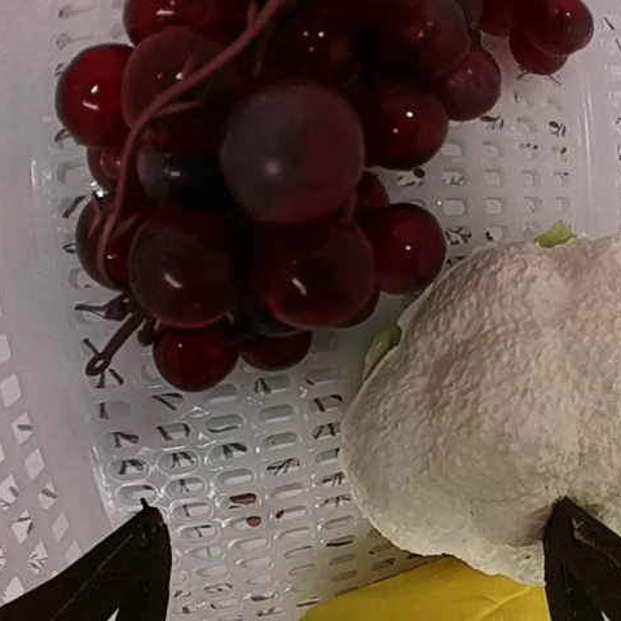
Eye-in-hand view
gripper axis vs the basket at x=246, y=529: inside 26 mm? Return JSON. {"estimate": false}
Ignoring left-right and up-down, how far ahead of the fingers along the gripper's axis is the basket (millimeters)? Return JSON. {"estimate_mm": 29}
